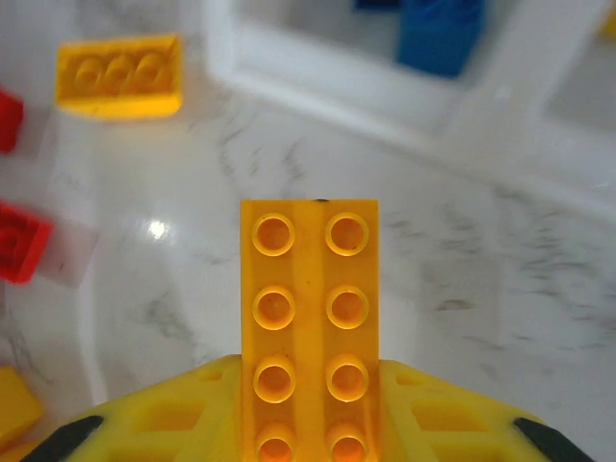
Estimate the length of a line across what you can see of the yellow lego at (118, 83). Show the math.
Actual size ≈ 3.7 cm
Endpoints: (116, 40), (121, 119)
Apparent size = √((121 − 116)² + (119 − 40)²) = 79 px
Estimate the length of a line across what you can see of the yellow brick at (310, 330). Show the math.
Actual size ≈ 2.9 cm
Endpoints: (243, 331), (378, 330)
Apparent size = √((378 − 243)² + (331 − 330)²) = 135 px
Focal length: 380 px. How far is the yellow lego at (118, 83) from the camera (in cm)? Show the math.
Depth = focal length × actual size ÷ apparent size = 380 × 3.7 ÷ 79 = 17.8 cm
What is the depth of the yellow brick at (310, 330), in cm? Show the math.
Depth = focal length × actual size ÷ apparent size = 380 × 2.9 ÷ 135 = 8.2 cm
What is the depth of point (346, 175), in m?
0.186
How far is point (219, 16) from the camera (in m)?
0.151
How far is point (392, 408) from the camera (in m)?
0.067
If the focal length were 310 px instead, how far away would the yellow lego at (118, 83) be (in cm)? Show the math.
Depth = focal length × actual size ÷ apparent size = 310 × 3.7 ÷ 79 = 14.5 cm
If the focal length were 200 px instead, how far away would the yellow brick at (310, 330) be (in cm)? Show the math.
Depth = focal length × actual size ÷ apparent size = 200 × 2.9 ÷ 135 = 4.3 cm
